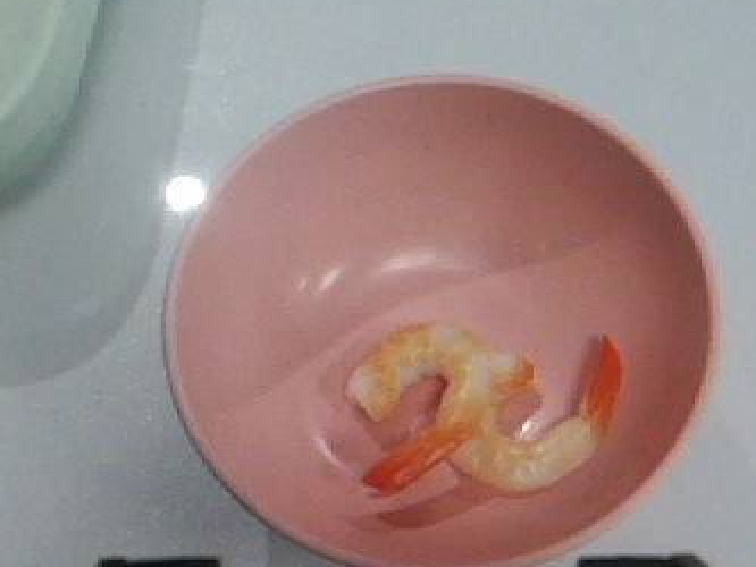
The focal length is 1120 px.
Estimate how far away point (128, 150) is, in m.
0.366
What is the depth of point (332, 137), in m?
0.301
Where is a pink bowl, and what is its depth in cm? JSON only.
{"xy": [423, 198], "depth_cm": 31.7}
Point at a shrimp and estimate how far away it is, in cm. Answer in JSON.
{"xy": [480, 377], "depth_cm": 30.2}
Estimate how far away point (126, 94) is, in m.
0.375
